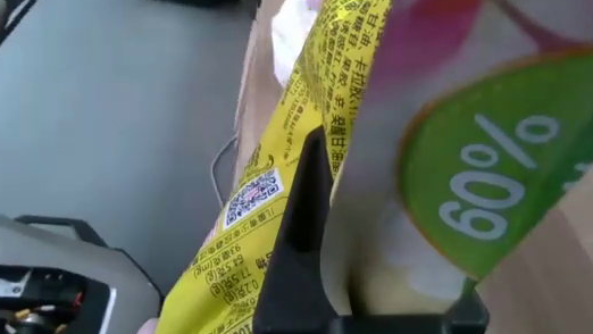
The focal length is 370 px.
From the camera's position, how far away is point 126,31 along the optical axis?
5.456ft

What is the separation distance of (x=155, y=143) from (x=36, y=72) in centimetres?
52.4

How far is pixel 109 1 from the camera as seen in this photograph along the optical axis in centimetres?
176.8

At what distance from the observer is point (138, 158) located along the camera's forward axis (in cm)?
124.9

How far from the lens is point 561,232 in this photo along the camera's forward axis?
48.2 centimetres

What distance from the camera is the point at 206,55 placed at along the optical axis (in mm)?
1725

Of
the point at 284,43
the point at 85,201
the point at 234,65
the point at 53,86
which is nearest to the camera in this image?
the point at 284,43

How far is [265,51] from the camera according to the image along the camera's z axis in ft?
1.869

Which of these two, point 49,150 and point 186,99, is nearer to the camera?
point 49,150

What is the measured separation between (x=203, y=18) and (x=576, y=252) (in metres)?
1.891

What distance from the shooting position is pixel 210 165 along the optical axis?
131.7 cm

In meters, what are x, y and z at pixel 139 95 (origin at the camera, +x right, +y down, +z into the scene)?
(-0.602, -0.274, 1.438)

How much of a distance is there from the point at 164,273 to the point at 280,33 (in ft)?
2.547

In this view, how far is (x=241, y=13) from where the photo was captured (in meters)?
2.061

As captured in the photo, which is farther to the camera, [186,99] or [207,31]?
[207,31]

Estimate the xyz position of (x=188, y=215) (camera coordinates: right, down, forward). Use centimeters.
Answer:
(-33.2, 14.7, 115.7)

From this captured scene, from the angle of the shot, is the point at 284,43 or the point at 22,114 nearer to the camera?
the point at 284,43

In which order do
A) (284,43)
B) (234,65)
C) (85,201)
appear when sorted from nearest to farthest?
(284,43) → (85,201) → (234,65)

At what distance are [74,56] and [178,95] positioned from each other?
16.84 inches

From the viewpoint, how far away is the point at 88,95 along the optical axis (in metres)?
1.363

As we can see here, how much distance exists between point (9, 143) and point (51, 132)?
11.4 cm

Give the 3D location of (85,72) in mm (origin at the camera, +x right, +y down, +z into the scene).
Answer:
(-805, -364, 1433)

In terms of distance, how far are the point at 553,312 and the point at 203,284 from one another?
17.52 inches
